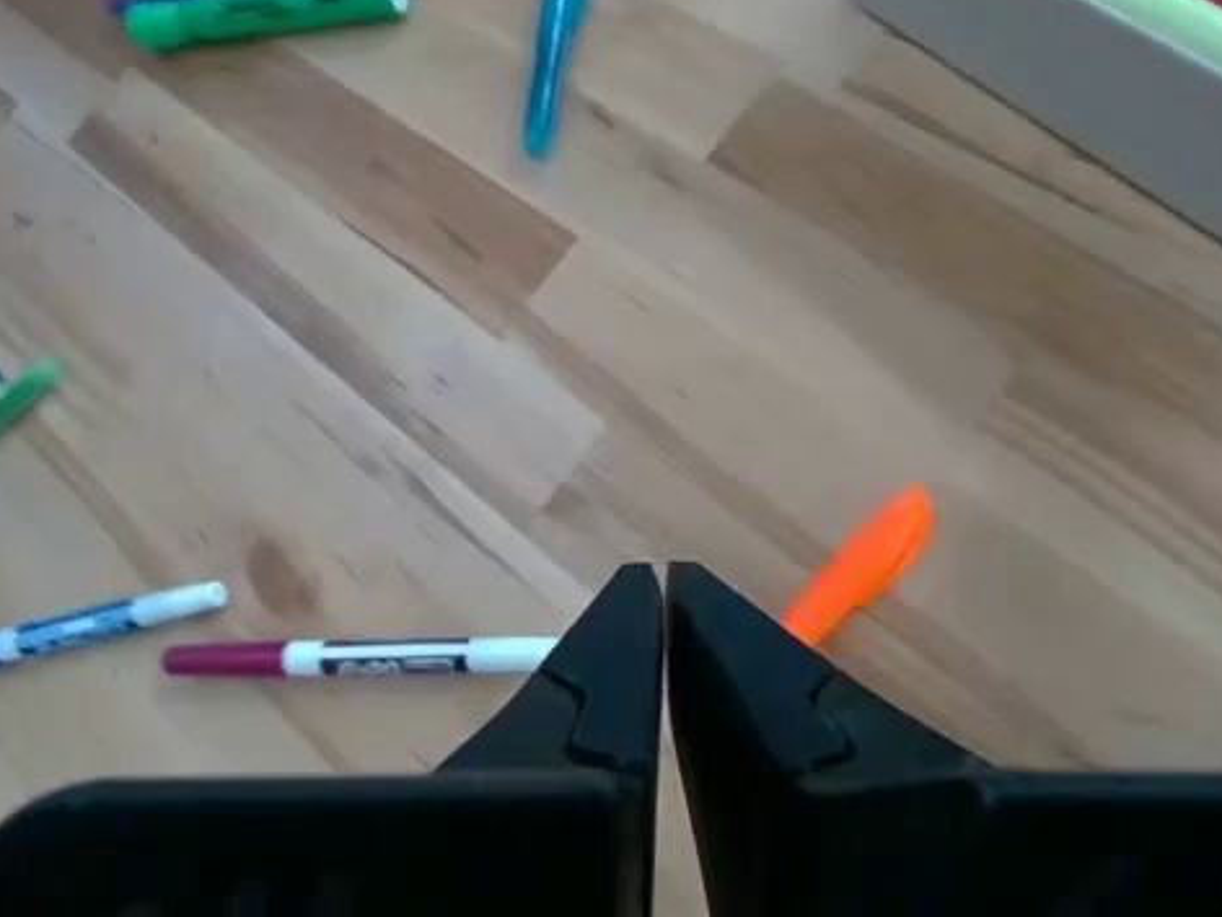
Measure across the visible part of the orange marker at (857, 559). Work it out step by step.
Physical span ≈ 1.7 cm
Edges: (841, 543), (887, 589)
Span in pixels = √((887 − 841)² + (589 − 543)²) = 65 px
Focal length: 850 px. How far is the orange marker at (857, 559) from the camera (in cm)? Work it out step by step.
Distance = focal length × physical span / span in pixels = 850 × 1.7 / 65 = 22.2 cm
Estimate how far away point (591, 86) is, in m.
0.295
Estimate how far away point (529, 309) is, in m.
0.280
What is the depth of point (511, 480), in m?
0.267
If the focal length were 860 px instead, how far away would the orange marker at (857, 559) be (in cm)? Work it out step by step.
Distance = focal length × physical span / span in pixels = 860 × 1.7 / 65 = 22.5 cm
